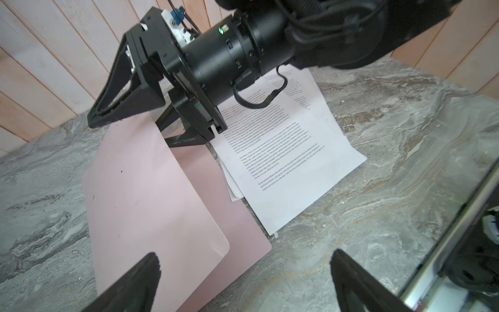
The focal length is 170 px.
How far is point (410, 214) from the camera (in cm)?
26.2
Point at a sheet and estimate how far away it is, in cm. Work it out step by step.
Position in the image: (286, 157)
Edges: (233, 179), (313, 116)
Apparent size = sqrt((313 - 233)^2 + (179 - 116)^2) = 102 px
Actual size: about 21.3 cm
Distance from the camera = focal length * actual size / apparent size = 170 * 21.3 / 102 = 35.5 cm
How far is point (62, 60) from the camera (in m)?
0.437
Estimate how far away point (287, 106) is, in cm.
39.8
